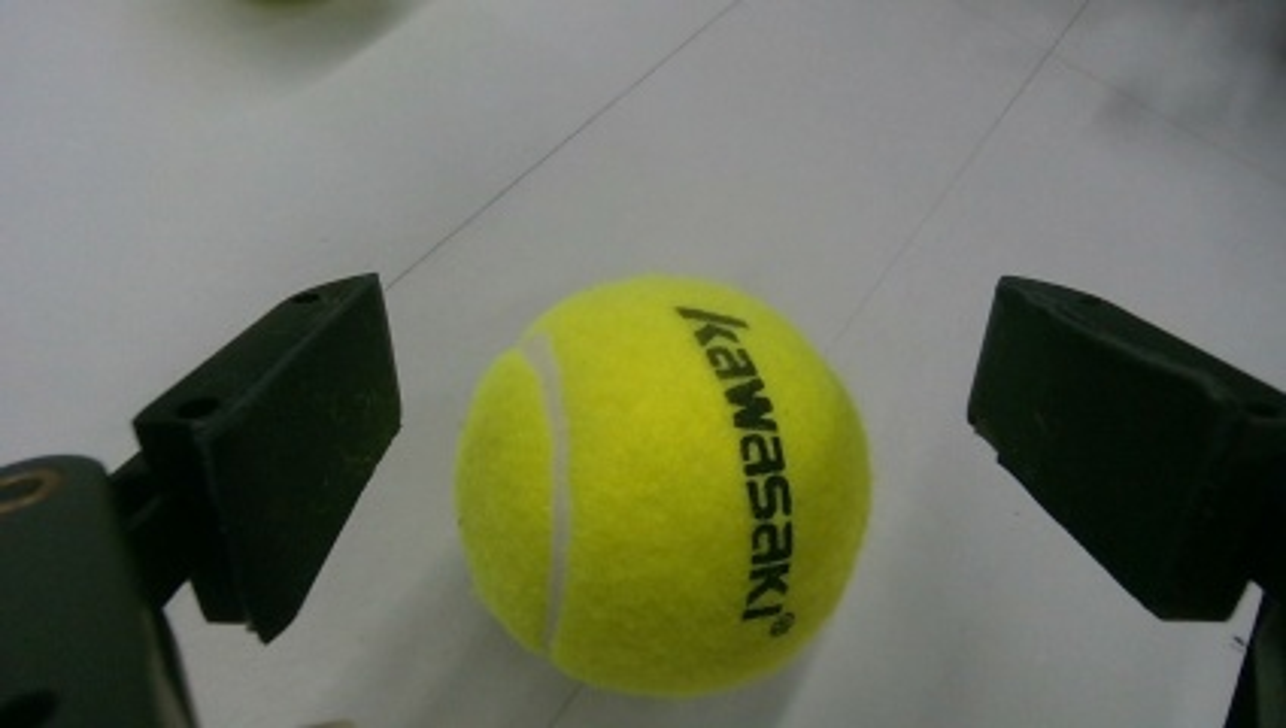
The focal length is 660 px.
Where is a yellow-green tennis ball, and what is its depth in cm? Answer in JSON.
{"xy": [662, 471], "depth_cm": 8.2}
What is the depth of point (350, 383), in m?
0.084
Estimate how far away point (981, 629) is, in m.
0.139
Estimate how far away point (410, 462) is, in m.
0.141
